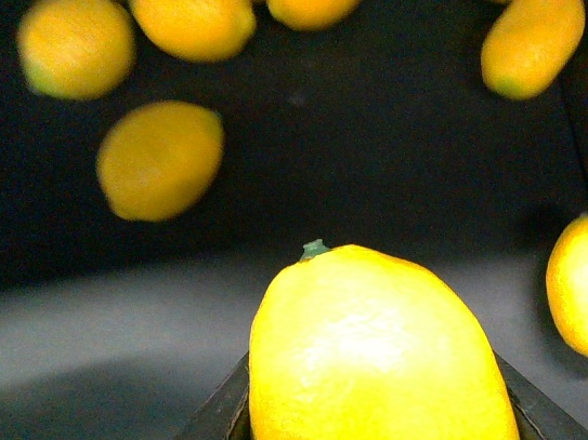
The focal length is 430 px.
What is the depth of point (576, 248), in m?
0.25
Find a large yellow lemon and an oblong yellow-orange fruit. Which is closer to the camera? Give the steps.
Large yellow lemon: at (382, 400), depth ≈ 6.8 cm
Oblong yellow-orange fruit: at (532, 43), depth ≈ 28.4 cm
Compare the depths: 6.8 < 28.4
Closer to the camera: large yellow lemon
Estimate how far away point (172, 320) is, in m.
0.28
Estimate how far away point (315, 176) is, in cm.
31.2
